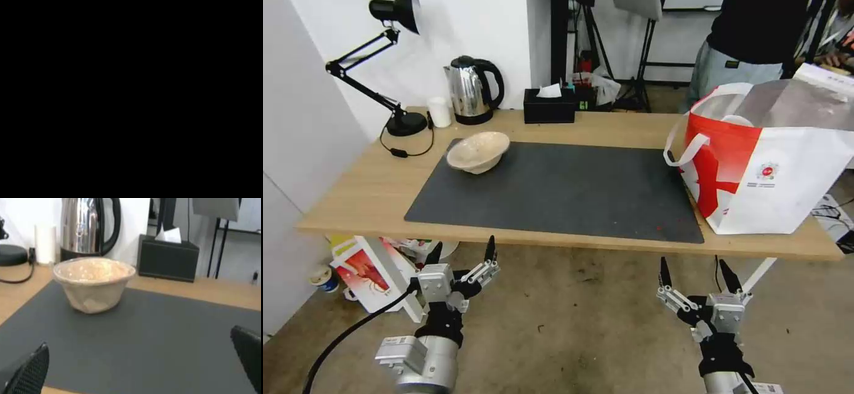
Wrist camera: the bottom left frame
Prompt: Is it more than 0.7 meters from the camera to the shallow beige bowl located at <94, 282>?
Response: Nope.

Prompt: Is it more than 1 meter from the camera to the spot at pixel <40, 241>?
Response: Nope.

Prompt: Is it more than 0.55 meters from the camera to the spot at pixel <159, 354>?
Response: Nope.

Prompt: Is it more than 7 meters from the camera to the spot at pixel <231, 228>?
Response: Nope.

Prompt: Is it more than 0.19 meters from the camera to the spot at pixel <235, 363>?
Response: Yep.

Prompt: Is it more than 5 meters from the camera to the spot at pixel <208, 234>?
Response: Nope.

